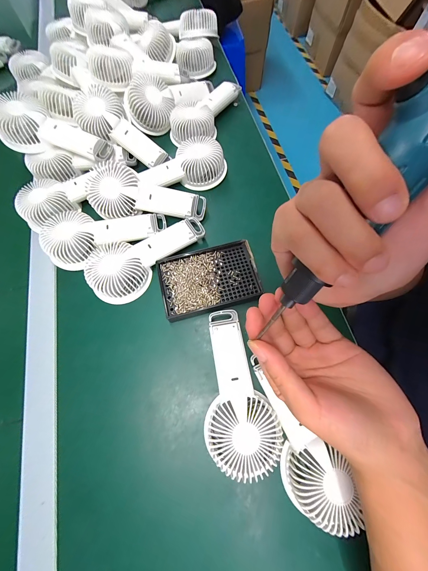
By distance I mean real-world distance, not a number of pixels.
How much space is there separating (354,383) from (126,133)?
0.468 meters

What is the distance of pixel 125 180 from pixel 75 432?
342 mm

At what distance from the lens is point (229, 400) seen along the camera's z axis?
24.6cm

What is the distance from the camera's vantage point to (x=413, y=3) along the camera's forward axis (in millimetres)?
959

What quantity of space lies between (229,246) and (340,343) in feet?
0.665

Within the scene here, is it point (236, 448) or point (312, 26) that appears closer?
point (236, 448)

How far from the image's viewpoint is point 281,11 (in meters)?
1.662

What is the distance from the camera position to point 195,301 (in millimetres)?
299

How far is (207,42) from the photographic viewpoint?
1.546 ft

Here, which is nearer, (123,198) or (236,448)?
(236,448)

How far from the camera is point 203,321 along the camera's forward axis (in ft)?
1.016

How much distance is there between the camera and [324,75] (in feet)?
4.907

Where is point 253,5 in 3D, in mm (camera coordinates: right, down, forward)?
(188, -1343, 1067)

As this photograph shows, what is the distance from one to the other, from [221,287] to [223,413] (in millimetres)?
156

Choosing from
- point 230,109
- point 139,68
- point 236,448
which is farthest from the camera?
point 230,109

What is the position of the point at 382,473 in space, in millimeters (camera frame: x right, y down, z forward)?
(111, 124, 144)

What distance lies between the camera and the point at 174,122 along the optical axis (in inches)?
15.76

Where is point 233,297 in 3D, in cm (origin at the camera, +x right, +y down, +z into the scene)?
(2.7, 1.6, 30.8)

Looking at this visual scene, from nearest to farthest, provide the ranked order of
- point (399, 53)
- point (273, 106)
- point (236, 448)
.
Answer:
1. point (399, 53)
2. point (236, 448)
3. point (273, 106)

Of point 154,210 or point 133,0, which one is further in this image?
point 133,0

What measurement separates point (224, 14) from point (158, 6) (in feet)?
1.938

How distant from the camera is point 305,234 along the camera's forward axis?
116mm

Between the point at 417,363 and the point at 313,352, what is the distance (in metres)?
0.205
